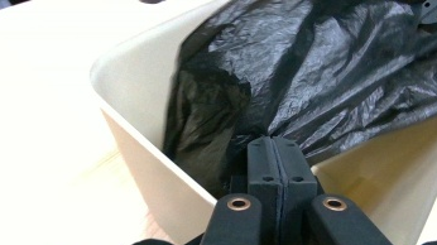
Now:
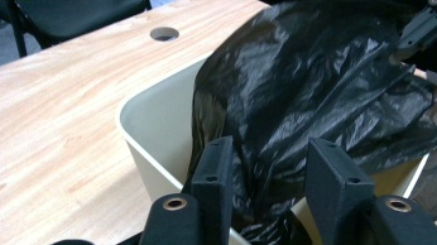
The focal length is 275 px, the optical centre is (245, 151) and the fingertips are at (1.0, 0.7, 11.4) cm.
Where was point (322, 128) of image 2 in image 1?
[335, 101]
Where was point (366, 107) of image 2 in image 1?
[390, 77]
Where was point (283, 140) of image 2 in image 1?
[290, 118]
